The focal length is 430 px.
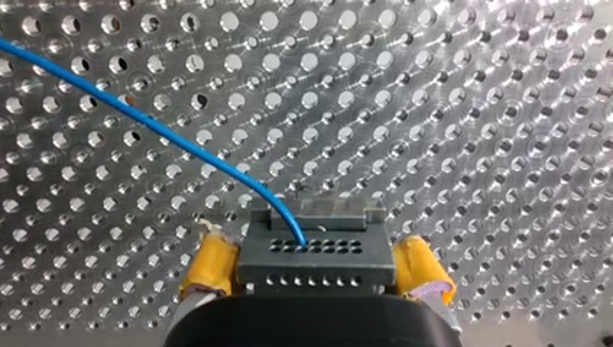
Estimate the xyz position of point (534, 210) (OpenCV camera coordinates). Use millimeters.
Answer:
(137, 15, 266)

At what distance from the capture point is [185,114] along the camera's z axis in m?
0.24

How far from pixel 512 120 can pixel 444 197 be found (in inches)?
2.25

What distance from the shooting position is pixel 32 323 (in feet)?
0.98

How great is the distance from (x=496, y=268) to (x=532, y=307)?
0.04 meters

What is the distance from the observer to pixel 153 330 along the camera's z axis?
299 mm

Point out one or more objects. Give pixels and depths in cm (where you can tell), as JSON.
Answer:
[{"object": "grey connector", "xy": [318, 256], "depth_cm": 11.3}, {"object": "blue cable", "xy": [179, 145]}]

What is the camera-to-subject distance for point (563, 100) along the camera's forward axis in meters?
0.24

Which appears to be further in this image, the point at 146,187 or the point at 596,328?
the point at 596,328

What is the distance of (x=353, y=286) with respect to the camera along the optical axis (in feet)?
0.36

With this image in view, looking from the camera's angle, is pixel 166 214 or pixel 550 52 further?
pixel 166 214

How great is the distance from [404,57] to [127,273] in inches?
8.43

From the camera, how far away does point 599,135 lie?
0.811 ft

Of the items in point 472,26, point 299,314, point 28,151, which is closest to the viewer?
point 299,314

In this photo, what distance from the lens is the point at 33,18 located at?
220mm

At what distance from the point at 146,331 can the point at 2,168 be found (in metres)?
0.14

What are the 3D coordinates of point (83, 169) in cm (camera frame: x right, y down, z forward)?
(-13.0, -0.9, 25.2)

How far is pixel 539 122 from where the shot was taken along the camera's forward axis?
24.4 cm
